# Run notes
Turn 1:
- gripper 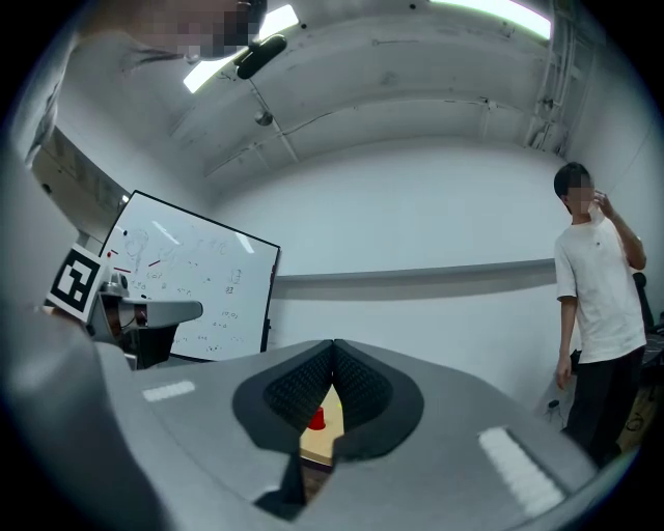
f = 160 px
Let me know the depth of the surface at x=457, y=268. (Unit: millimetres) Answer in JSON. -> {"estimate_mm": 816}
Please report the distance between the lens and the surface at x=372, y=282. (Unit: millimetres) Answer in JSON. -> {"estimate_mm": 1077}
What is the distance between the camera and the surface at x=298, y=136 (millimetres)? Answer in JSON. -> {"estimate_mm": 1554}
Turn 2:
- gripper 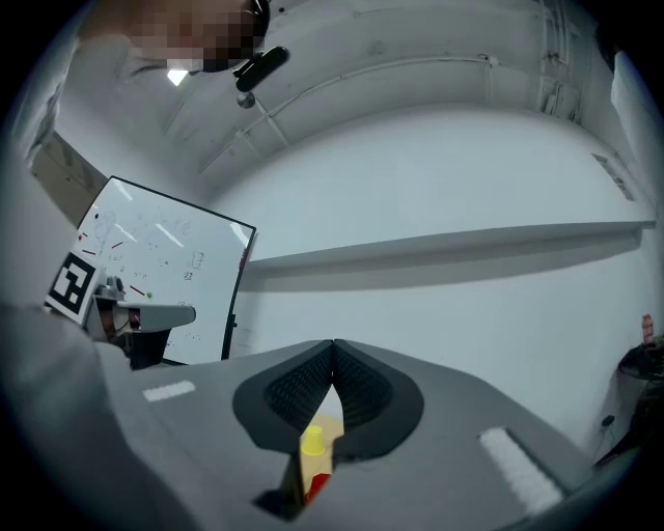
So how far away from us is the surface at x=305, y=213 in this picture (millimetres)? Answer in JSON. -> {"estimate_mm": 871}
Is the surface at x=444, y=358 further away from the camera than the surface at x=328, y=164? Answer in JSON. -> {"estimate": false}
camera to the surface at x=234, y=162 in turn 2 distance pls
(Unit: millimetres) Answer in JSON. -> {"estimate_mm": 1822}
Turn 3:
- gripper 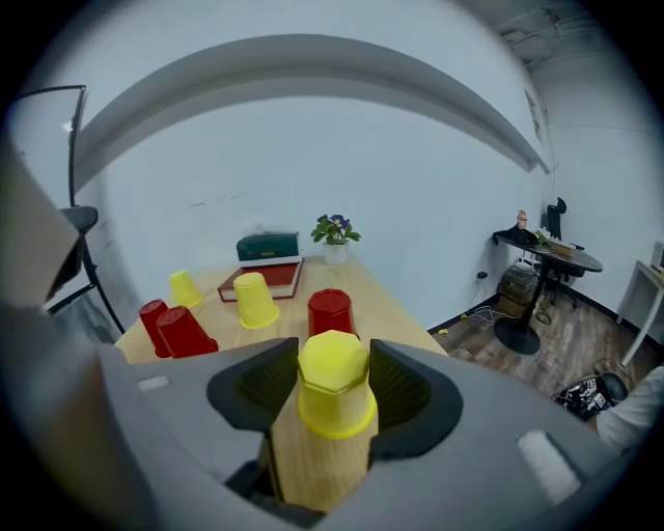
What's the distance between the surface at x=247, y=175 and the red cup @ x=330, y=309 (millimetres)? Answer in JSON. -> {"estimate_mm": 534}
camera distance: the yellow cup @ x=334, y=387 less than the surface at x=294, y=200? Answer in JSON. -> {"estimate": true}
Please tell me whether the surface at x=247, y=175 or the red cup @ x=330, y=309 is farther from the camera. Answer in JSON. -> {"estimate": "surface at x=247, y=175"}
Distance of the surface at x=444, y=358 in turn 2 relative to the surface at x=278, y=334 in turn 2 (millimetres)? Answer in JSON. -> {"estimate_mm": 803}
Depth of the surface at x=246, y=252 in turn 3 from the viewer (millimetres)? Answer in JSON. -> {"estimate_mm": 359}
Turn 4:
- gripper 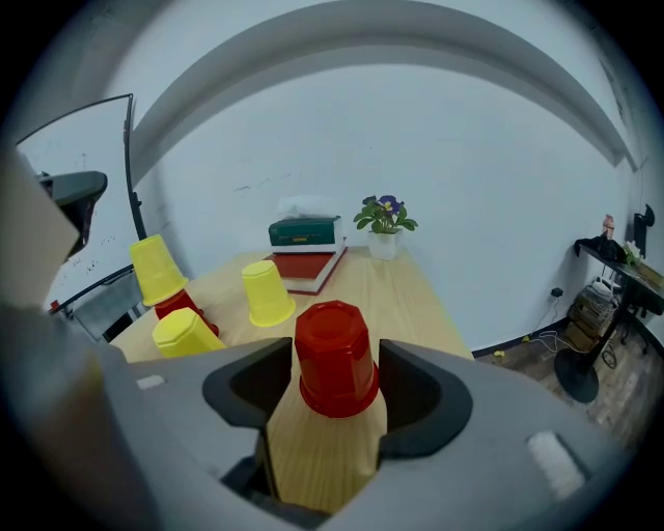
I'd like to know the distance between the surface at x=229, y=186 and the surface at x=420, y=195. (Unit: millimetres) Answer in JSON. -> {"estimate_mm": 663}
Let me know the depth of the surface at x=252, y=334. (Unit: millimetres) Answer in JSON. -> {"estimate_mm": 187}
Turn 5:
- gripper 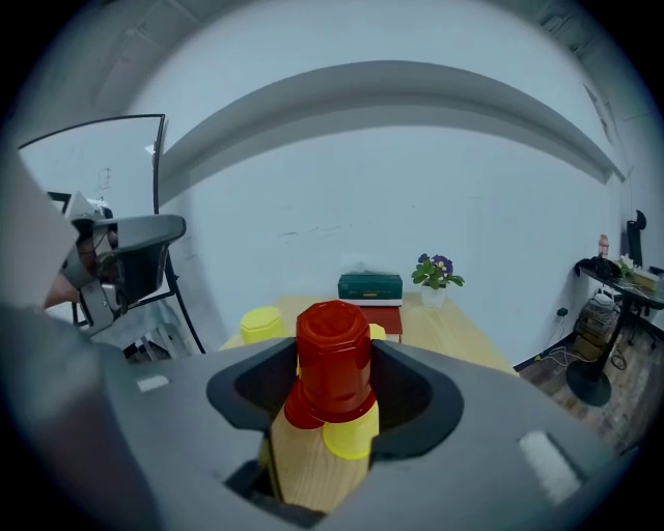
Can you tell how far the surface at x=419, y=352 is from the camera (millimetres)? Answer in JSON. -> {"estimate_mm": 71}
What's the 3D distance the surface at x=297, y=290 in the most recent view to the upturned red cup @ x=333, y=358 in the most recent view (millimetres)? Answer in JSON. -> {"estimate_mm": 556}
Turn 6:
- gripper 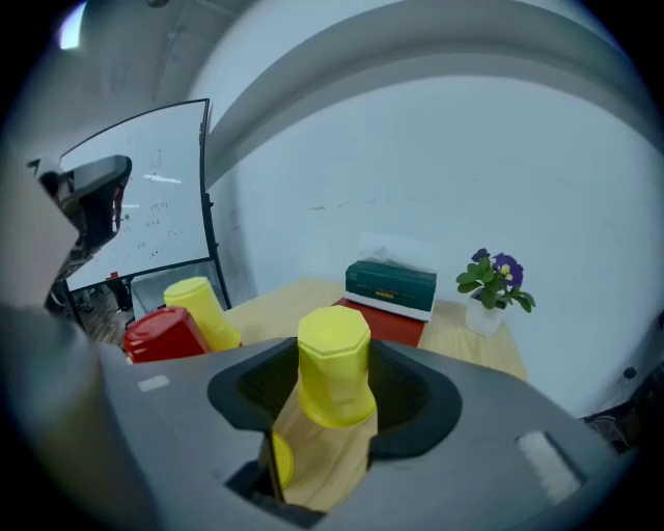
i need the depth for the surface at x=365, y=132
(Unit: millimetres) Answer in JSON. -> {"estimate_mm": 356}
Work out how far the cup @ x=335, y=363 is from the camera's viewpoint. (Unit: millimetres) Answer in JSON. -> {"estimate_mm": 81}
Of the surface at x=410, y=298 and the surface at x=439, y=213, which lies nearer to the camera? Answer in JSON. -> {"estimate": "surface at x=410, y=298"}
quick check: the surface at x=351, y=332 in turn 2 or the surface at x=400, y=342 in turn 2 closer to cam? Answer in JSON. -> {"estimate": "surface at x=400, y=342 in turn 2"}
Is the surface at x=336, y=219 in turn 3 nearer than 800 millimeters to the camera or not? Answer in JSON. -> {"estimate": true}
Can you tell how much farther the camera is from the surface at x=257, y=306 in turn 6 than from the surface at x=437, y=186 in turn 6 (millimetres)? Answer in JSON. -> {"estimate_mm": 65}
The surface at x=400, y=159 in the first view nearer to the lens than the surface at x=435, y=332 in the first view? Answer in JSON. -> {"estimate": false}
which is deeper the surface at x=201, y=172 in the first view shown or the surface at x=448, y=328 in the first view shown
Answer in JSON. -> {"estimate": "surface at x=201, y=172 in the first view shown"}
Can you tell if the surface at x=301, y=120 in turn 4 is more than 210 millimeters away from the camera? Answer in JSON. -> {"estimate": true}
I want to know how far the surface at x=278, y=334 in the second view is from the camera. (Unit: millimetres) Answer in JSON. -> {"estimate_mm": 797}
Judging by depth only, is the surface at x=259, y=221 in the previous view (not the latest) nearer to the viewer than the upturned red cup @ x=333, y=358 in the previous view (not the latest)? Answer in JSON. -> {"estimate": false}
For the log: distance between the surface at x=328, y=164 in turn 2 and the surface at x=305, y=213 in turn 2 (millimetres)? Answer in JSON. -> {"estimate_mm": 479}
